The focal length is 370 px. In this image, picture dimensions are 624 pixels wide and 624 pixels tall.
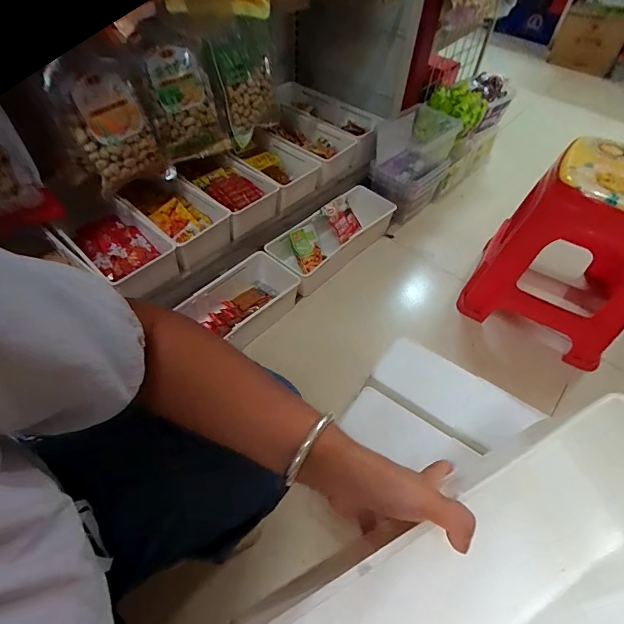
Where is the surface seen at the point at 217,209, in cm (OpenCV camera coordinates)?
(-20.3, -22.0, 80.6)

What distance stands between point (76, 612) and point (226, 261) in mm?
695

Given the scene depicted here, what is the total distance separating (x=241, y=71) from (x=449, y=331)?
2.567 feet

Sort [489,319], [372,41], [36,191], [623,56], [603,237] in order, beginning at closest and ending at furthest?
[36,191]
[603,237]
[489,319]
[372,41]
[623,56]

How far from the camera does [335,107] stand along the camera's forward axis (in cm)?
113.4

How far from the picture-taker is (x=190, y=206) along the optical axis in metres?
0.820

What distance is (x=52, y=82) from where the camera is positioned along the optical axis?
0.562 meters

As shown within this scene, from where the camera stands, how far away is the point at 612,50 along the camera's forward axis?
6.043 feet

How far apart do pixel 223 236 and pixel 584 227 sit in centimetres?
71.0

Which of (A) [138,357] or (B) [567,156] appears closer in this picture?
(A) [138,357]

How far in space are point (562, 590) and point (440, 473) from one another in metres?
0.148

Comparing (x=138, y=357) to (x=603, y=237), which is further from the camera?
(x=603, y=237)

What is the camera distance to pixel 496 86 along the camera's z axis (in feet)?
4.045

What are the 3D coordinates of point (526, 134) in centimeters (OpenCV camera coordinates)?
(97.5, -80.4, 170.2)

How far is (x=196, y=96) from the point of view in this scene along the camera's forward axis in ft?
2.401

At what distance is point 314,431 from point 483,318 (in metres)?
0.751

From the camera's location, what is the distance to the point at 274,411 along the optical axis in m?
0.300

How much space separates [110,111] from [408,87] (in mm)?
830

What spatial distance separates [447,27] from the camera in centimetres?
101.2

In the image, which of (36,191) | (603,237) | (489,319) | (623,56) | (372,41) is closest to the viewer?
(36,191)

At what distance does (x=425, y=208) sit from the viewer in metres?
1.164

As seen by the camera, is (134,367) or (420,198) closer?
(134,367)

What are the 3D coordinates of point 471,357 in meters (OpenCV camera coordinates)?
(0.400, 0.113, 0.937)
